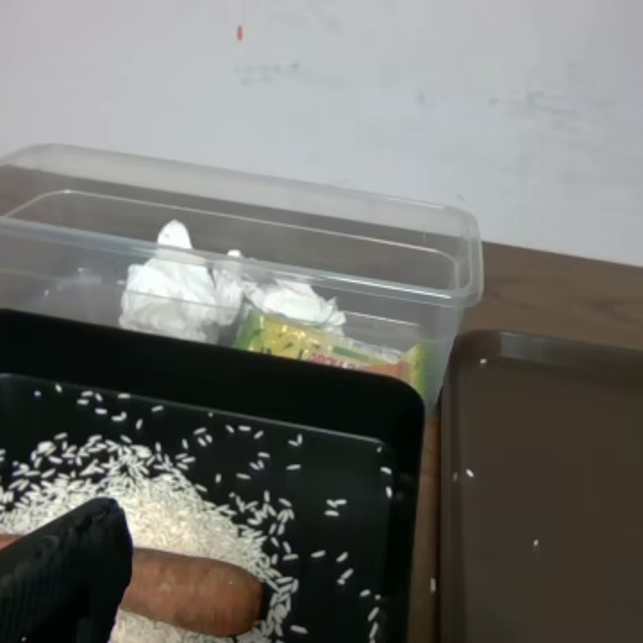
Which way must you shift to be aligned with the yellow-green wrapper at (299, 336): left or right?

left

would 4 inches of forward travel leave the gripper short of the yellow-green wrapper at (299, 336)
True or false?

true

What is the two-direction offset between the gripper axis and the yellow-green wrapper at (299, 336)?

left: 2.0 inches / down: 3.1 inches

